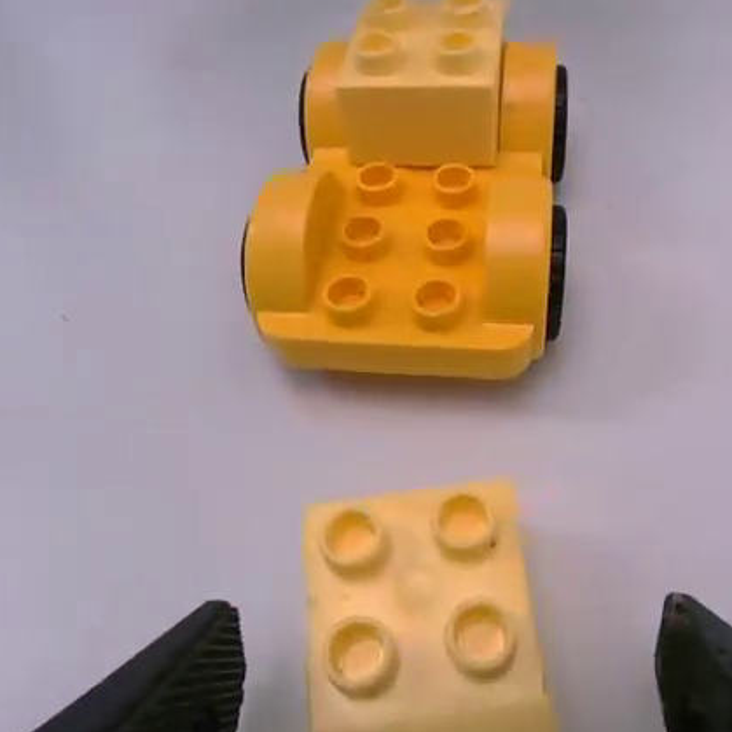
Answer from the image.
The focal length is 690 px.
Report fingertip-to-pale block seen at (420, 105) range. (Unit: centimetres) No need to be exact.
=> 10 cm.
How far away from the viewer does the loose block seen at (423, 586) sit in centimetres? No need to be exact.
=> 10 cm.
